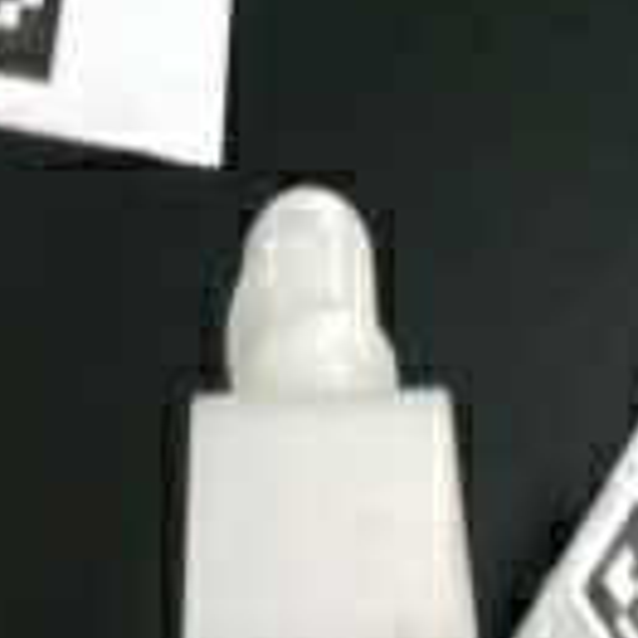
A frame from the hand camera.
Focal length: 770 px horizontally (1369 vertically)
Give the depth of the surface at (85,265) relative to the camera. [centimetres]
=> 19.8 centimetres.
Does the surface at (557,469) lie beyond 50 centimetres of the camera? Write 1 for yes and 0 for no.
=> 0
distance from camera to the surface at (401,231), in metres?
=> 0.217 metres.
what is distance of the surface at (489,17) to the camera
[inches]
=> 10.0 inches.
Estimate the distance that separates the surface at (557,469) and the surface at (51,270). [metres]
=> 0.132 metres.
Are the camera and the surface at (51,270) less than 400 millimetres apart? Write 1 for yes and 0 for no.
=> 1
